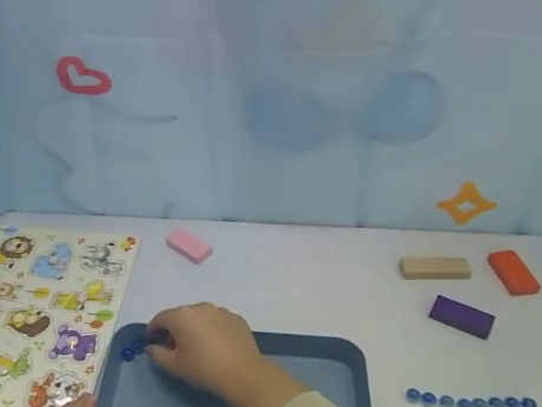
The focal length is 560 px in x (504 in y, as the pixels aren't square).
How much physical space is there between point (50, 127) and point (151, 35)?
20.7 cm

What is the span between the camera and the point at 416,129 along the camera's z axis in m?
0.676

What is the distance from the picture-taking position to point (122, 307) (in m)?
0.687

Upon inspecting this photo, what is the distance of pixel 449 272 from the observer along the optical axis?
0.735 m

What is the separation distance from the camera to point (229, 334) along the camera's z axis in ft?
1.803

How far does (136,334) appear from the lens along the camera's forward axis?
0.633m

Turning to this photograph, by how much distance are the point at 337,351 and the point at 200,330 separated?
0.535 feet

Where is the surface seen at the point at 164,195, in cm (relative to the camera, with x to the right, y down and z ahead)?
(-15.0, -1.1, 77.7)

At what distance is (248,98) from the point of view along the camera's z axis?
65.0 cm

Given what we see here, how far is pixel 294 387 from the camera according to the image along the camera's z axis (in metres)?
0.510

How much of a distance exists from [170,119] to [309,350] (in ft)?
1.092

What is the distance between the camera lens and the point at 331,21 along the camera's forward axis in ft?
1.881

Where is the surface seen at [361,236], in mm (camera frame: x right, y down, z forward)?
(117, 48, 809)

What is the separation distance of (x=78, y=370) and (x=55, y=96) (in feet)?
1.190

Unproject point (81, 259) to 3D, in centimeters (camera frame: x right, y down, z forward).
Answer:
(-25.6, 8.6, 73.7)

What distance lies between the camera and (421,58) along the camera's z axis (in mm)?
602
